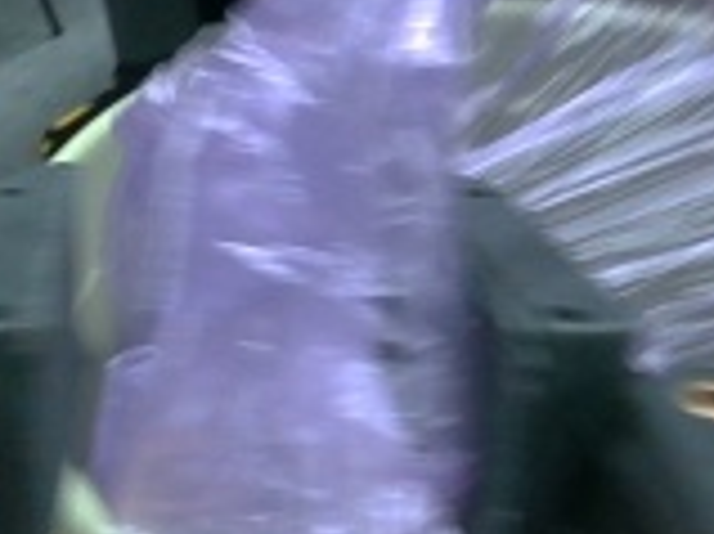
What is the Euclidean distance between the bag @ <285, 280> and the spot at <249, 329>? 0.6cm.
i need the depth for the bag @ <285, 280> 9.6cm.
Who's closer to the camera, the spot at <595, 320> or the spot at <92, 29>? The spot at <595, 320>.
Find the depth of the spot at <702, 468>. 7.4cm.
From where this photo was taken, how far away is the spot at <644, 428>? 8.0cm.
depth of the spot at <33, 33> 215.4cm.
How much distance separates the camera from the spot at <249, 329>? 9.4cm.
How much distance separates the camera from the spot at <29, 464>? 7.8cm.
